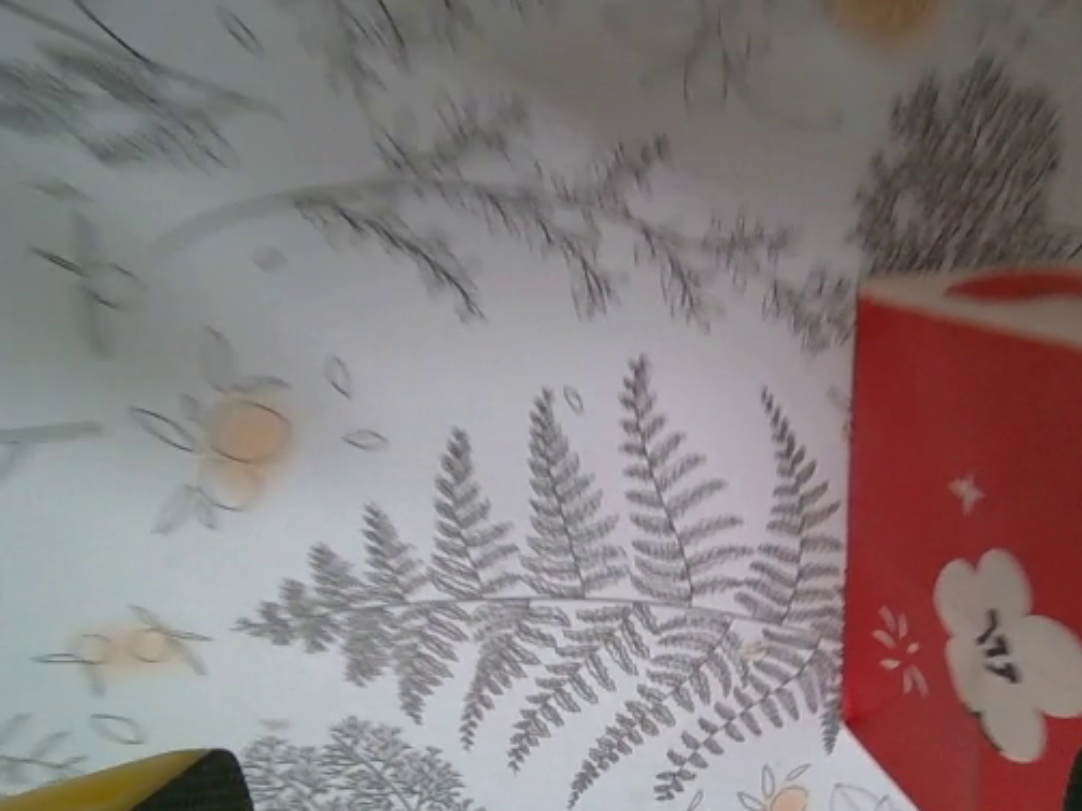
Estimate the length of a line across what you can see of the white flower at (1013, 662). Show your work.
Actual span: about 3.2 cm
Edges: (943, 573), (1056, 717)
Apparent span = sqrt((1056 - 943)^2 + (717 - 573)^2) = 183 px
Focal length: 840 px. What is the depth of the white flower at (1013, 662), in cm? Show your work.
Depth = focal length * actual span / apparent span = 840 * 3.2 / 183 = 14.7 cm
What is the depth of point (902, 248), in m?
0.177
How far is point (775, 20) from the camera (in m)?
0.154
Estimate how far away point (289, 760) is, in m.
0.165
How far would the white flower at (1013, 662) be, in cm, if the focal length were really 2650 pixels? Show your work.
Depth = focal length * actual span / apparent span = 2650 * 3.2 / 183 = 46.3 cm
